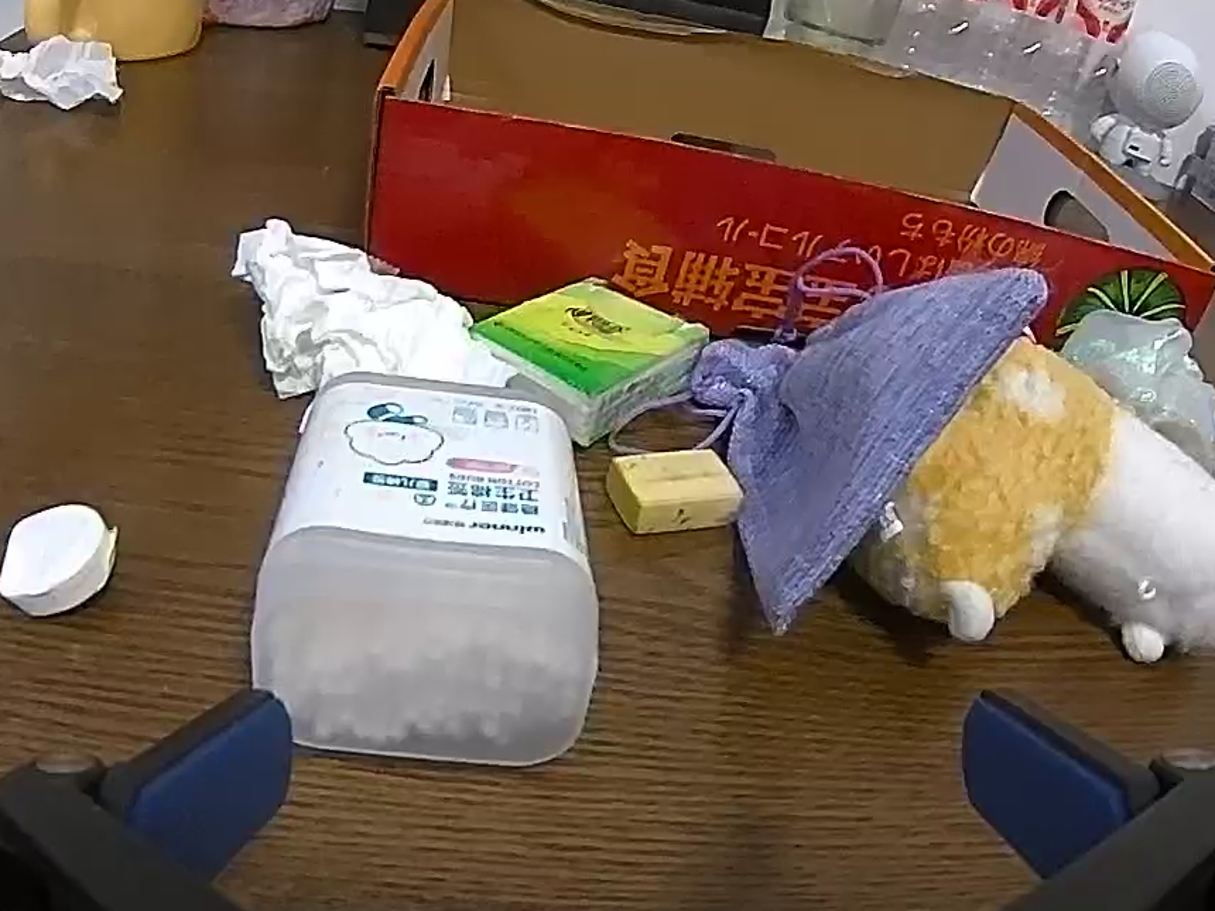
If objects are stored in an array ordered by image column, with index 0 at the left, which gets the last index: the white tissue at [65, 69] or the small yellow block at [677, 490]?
the small yellow block
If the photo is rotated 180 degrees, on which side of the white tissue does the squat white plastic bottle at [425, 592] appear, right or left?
left
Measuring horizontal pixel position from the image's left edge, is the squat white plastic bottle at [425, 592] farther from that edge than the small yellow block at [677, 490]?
no
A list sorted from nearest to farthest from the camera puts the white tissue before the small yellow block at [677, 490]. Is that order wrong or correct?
wrong
